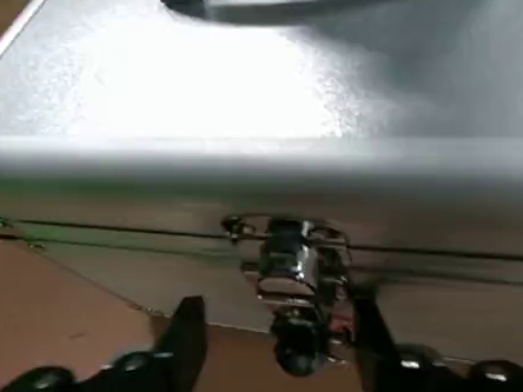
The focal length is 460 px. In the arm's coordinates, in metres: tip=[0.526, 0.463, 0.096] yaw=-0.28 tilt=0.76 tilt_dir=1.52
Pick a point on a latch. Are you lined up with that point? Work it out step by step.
Latch: pixel (289, 265)
Going straight down, the gripper lands at: (281, 314)
Offset right in the image ≈ 0.016 m
Offset up in the image ≈ -0.004 m
Image right, in the arm's axes = (cos(yaw), sin(yaw)) = (cos(-0.28), sin(-0.28)) = (0.961, -0.276)
Image up, in the arm's axes = (-sin(yaw), cos(yaw)) = (0.276, 0.961)
Move = offset right × image right + offset up × image up = 0.016 × (0.961, -0.276) + (-0.004) × (0.276, 0.961) = (0.014, -0.008) m
Goal = tip + move = (0.526, 0.463) + (0.014, -0.008) = (0.540, 0.455) m
Distance to move = √(0.014² + (-0.008)²) = 0.016 m
Lined up (within 0.02 m)? 0.016 < 0.02, so yes
